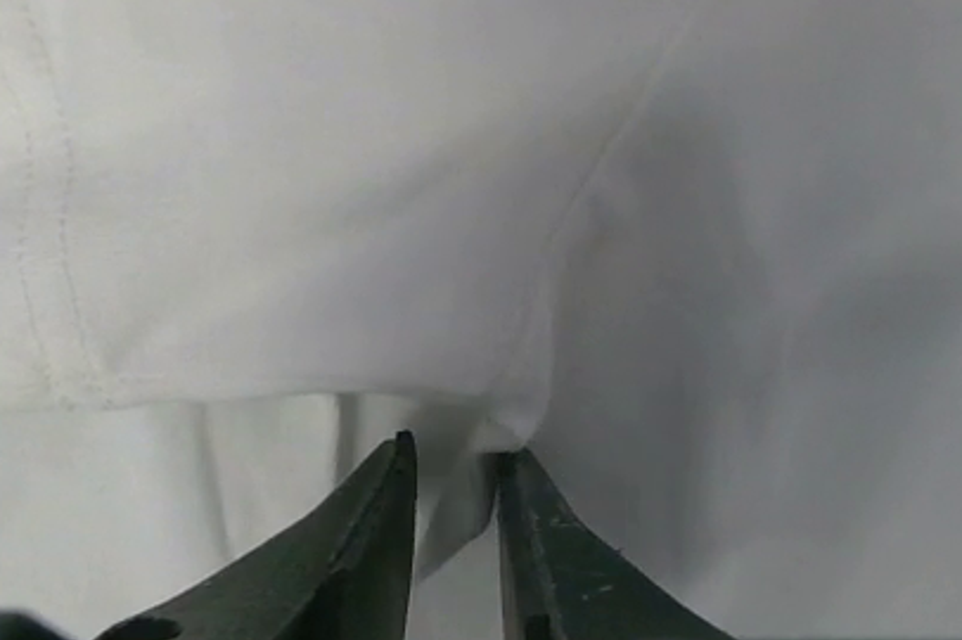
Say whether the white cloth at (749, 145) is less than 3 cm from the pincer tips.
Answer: no
